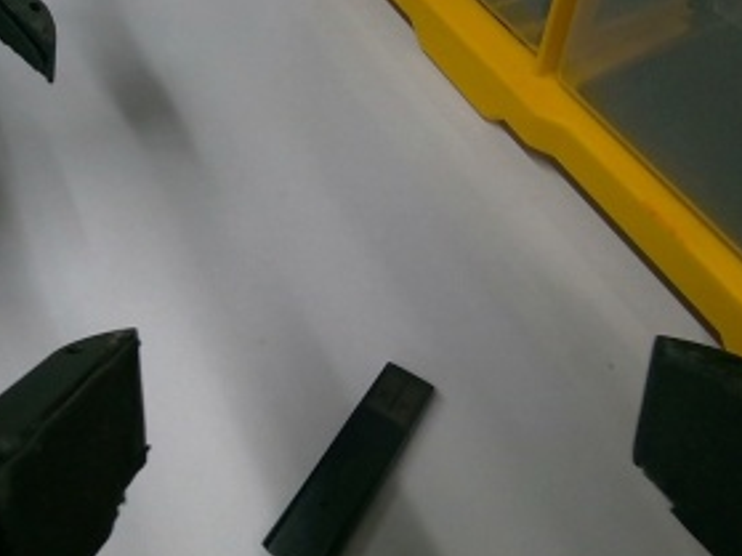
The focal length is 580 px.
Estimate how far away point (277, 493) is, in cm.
16.1
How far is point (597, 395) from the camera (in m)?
0.167
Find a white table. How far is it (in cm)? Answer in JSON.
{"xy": [235, 235], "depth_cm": 20.6}
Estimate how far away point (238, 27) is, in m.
0.261
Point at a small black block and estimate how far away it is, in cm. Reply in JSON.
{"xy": [349, 472], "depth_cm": 15.4}
